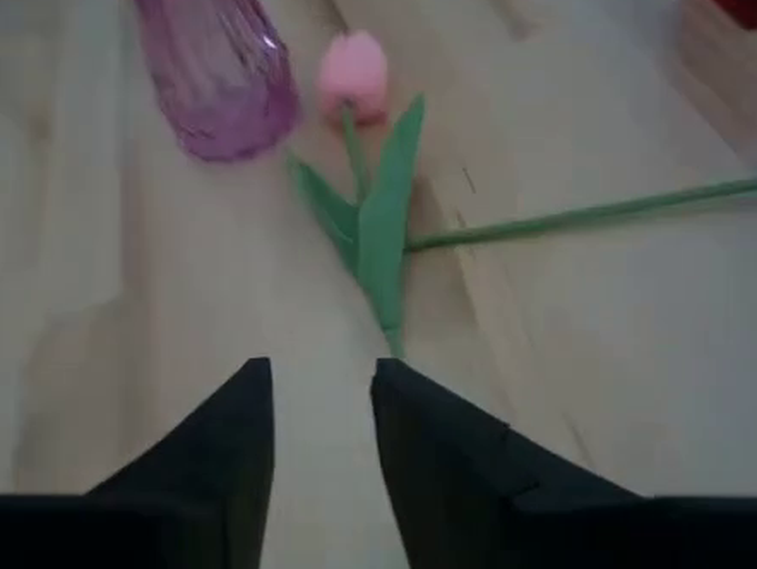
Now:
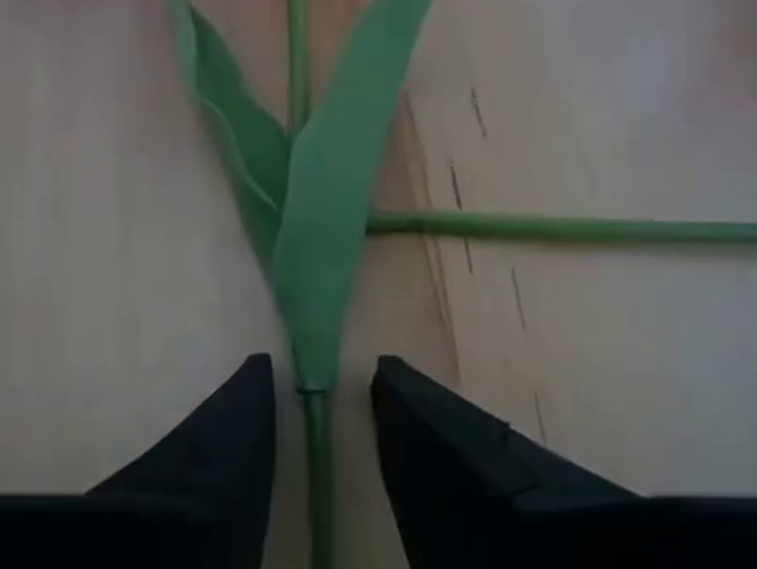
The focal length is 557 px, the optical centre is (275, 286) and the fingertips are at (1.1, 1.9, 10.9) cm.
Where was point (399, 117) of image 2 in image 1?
[422, 190]
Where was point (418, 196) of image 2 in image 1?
[440, 230]
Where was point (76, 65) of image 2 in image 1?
[245, 204]
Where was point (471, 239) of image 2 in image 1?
[474, 243]
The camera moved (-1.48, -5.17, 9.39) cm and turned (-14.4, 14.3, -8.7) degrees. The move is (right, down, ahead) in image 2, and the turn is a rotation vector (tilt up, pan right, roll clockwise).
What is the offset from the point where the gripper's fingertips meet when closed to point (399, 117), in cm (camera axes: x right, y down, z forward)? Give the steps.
Same point in image 1: (422, 190)
Lens distortion: small
With the camera's turn undone = (422, 190) rotated by (14.4, -14.3, 8.7) degrees = (309, 57)
Disparity in x = 309 − 399 = -90 px
Pixels from centre = 309 − 275 = 34 px
Depth = (focal length × move right − pixels from centre × move ahead) ÷ disparity = (557 × (-1.48) − 34 × 9.39) ÷ (-90) = (-824.36 − 319.26) ÷ (-90) = -1143.62 ÷ (-90) = 12.7 cm
Right of the camera = (x − centre x) × depth ÷ focal length = (399 − 275) × 12.7 ÷ 557 = 2.8 cm
Down from the camera = (y − centre y) × depth ÷ focal length = (117 − 286) × 12.7 ÷ 557 = -3.9 cm
From the fingertips = (right, down, depth) − fingertips = (2.8, -3.9, 12.7) − (1.1, 1.9, 10.9) = (1.7, -5.8, 1.8) cm
Is that point where the fingertips would close? no
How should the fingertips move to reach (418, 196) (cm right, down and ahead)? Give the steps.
Same point in image 1: (440, 230)
Lens distortion: small
With the camera's turn undone = (440, 230) rotated by (14.4, -14.3, 8.7) degrees = (318, 103)
Disparity in x = 318 − 418 = -100 px
Pixels from centre = 318 − 275 = 43 px
Depth = (focal length × move right − pixels from centre × move ahead) ÷ disparity = (557 × (-1.48) − 43 × 9.39) ÷ (-100) = (-824.36 − 403.77) ÷ (-100) = -1228.13 ÷ (-100) = 12.3 cm
Right of the camera = (x − centre x) × depth ÷ focal length = (418 − 275) × 12.3 ÷ 557 = 3.2 cm
Down from the camera = (y − centre y) × depth ÷ focal length = (196 − 286) × 12.3 ÷ 557 = -2.0 cm
From the fingertips = (right, down, depth) − fingertips = (3.2, -2.0, 12.3) − (1.1, 1.9, 10.9) = (2.1, -3.9, 1.4) cm
Is that point where the fingertips would close? no
